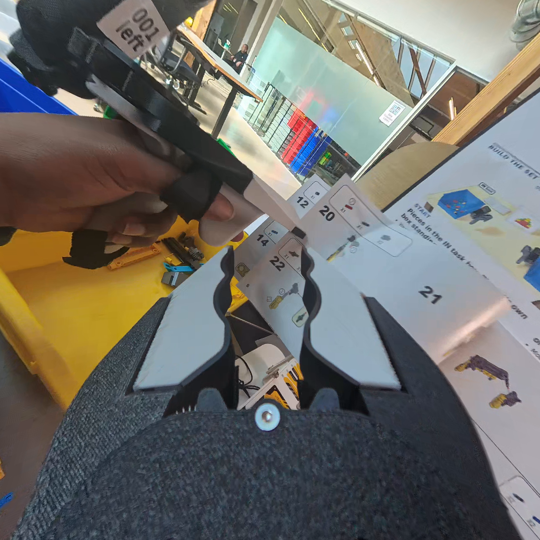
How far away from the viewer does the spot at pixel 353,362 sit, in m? 0.068 metres
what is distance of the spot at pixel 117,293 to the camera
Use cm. 30.6 centimetres
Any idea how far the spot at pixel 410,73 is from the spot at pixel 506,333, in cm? 480.8 centimetres
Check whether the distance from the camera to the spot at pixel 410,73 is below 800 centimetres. Yes
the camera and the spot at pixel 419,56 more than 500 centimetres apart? No
